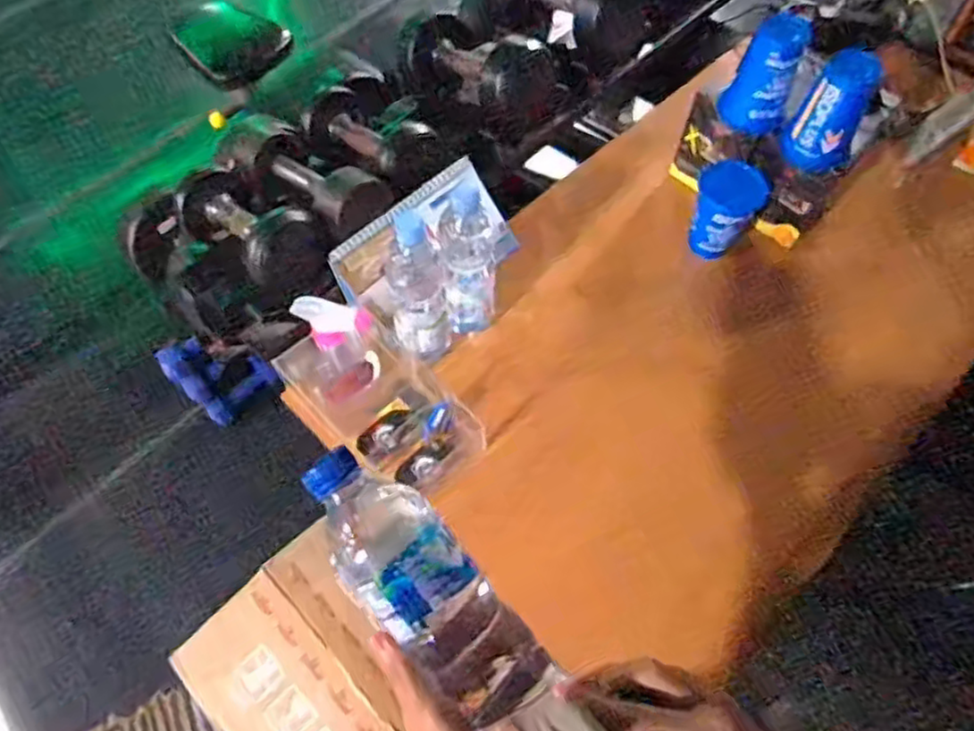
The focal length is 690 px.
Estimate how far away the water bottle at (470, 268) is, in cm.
83.6
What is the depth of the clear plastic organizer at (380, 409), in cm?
86.1
